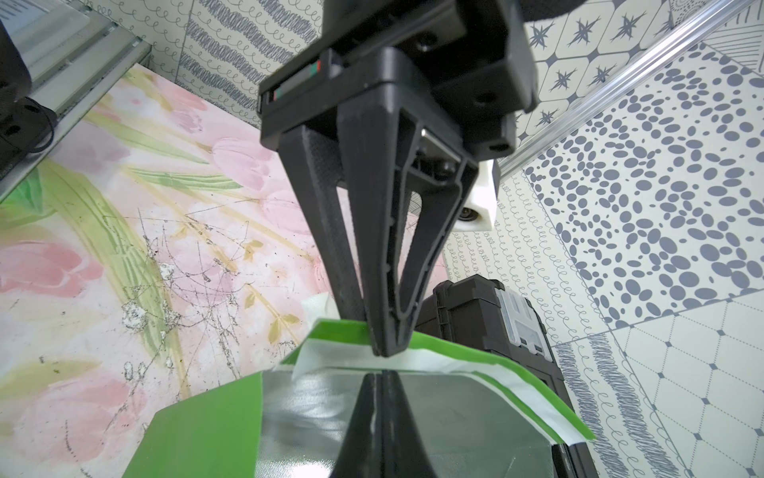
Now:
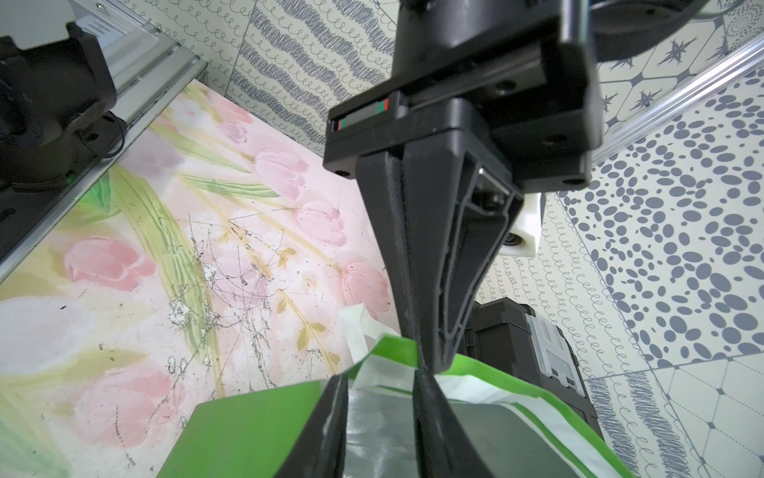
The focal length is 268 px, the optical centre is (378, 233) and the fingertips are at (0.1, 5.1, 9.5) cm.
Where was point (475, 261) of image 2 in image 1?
[429, 235]
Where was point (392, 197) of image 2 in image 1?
[312, 173]
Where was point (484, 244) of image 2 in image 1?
[439, 217]
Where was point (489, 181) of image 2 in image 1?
[435, 146]
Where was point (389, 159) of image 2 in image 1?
[306, 133]
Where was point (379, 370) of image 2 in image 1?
[322, 353]
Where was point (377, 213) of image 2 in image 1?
[302, 191]
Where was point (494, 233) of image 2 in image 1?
[448, 205]
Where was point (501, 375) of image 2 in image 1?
[456, 347]
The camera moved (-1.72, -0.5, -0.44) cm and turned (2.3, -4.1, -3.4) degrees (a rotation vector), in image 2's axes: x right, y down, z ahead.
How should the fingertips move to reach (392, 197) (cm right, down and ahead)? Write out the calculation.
In image 1: (312, 173)
Lens distortion: small
With the camera's turn undone = (312, 173) rotated by (-2.3, 4.1, 3.4) degrees = (336, 182)
Parallax in x = 336 − 392 = -56 px
Pixels from centre = 336 − 378 = -42 px
Depth = (focal length × move right − pixels from centre × move ahead) / parallax = (268 × (-1.72) − (-42) × (-0.44)) / (-56) = (-460.96 − 18.48) / (-56) = -479.44 / (-56) = 8.6 cm
Right of the camera = (x − centre x) × depth / focal length = (392 − 378) × 8.6 / 268 = 0.4 cm
Down from the camera = (y − centre y) × depth / focal length = (197 − 233) × 8.6 / 268 = -1.2 cm
From the fingertips = (right, down, depth) − fingertips = (0.4, -1.2, 8.6) − (0.1, 5.1, 9.5) = (0.3, -6.3, -0.9) cm
Between the fingers? no
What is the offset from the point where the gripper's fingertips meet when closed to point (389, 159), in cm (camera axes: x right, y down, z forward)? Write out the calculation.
In image 1: (306, 133)
Lens distortion: small
With the camera's turn undone = (306, 133) rotated by (-2.3, 4.1, 3.4) degrees = (333, 143)
Parallax in x = 333 − 389 = -56 px
Pixels from centre = 333 − 378 = -45 px
Depth = (focal length × move right − pixels from centre × move ahead) / parallax = (268 × (-1.72) − (-45) × (-0.44)) / (-56) = (-460.96 − 19.8) / (-56) = -480.76 / (-56) = 8.6 cm
Right of the camera ≈ 0.4 cm
Down from the camera ≈ -2.2 cm
From the fingertips = (right, down, depth) − fingertips = (0.4, -2.2, 8.6) − (0.1, 5.1, 9.5) = (0.3, -7.3, -0.9) cm
Between the fingers? no
